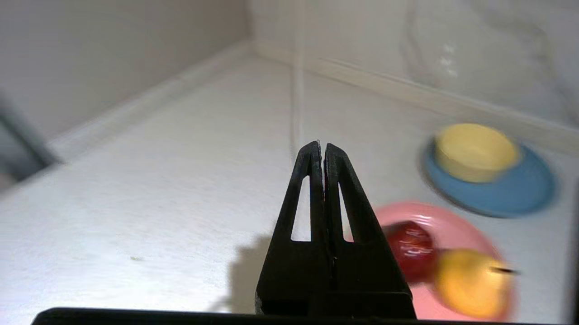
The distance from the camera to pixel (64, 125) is 54.0 cm.
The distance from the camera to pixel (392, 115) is 57.1 cm.
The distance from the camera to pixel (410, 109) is 58.2 cm.
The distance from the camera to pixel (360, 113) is 57.9 cm.
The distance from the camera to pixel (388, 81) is 65.3 cm.
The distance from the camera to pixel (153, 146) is 55.7 cm.
